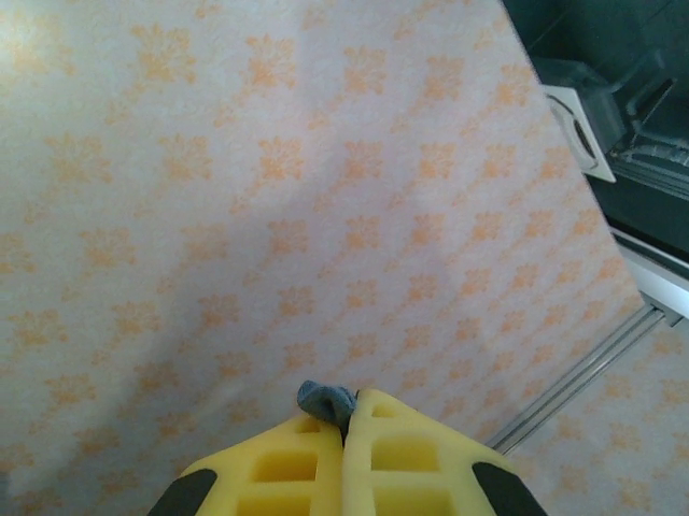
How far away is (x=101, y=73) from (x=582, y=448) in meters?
0.961

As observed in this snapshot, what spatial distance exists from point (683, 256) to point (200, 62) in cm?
344.2

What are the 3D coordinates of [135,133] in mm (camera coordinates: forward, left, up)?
(386, 187, 115)

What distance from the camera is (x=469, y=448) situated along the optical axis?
67mm

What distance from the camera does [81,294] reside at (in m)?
0.443

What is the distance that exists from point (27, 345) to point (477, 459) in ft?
1.735

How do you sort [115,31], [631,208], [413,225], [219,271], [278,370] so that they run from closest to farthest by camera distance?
[115,31], [219,271], [413,225], [278,370], [631,208]

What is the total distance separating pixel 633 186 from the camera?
127.15 inches

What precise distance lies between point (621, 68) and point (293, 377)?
312.3cm

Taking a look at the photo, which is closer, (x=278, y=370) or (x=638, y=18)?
(x=278, y=370)

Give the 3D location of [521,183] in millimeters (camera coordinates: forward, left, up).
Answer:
(572, -247, 103)

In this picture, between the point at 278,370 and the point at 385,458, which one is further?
the point at 278,370

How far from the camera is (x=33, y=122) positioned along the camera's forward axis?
0.355 m

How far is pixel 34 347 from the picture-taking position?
0.454m

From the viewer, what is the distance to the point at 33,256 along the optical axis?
408mm

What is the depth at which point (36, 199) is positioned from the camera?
0.385 metres

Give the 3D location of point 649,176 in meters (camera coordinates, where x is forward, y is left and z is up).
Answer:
(2.919, -2.162, 0.573)

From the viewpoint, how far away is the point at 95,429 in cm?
53.5

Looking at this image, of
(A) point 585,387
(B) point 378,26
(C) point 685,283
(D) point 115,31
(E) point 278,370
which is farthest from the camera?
(C) point 685,283

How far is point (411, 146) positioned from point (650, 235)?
331.4 cm

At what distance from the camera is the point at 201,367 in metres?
0.546

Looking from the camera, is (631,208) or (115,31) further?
(631,208)

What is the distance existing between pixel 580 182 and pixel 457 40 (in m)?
0.302
